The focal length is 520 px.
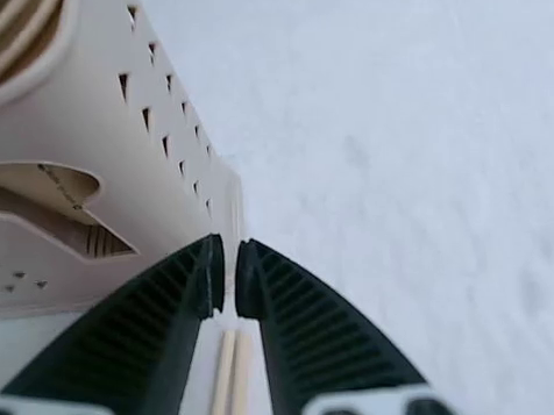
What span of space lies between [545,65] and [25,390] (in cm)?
28.6

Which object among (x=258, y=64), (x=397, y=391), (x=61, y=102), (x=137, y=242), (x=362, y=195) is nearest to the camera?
(x=397, y=391)

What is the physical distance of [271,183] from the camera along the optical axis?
0.915ft

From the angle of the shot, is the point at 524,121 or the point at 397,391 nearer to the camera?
the point at 397,391

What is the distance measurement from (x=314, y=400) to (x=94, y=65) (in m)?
0.088

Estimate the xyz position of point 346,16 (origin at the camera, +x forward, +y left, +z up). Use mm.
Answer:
(328, -44, 120)

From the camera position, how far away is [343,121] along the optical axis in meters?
0.289

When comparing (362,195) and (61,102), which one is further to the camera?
(362,195)

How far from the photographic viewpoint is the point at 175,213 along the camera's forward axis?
190mm

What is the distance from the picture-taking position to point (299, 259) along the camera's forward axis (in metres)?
0.255

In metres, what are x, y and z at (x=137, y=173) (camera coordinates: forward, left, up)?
(0.158, 0.042, 0.010)

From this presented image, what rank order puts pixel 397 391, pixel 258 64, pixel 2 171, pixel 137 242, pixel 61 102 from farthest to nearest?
pixel 258 64 > pixel 137 242 > pixel 2 171 > pixel 61 102 > pixel 397 391

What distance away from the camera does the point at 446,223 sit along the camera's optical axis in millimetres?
248

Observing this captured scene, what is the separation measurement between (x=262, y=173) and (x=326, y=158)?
35 millimetres

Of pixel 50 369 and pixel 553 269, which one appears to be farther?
pixel 553 269

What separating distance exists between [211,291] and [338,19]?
247 mm

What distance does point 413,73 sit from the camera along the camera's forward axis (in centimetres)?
29.5

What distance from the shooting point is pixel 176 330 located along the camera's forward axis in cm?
10.4

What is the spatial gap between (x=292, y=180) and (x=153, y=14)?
183 millimetres

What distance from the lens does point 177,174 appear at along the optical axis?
185 mm

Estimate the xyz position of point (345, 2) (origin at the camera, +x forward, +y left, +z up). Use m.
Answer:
(0.334, -0.044, 0.132)

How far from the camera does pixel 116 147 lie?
5.60 inches

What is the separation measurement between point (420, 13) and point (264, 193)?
14.9cm
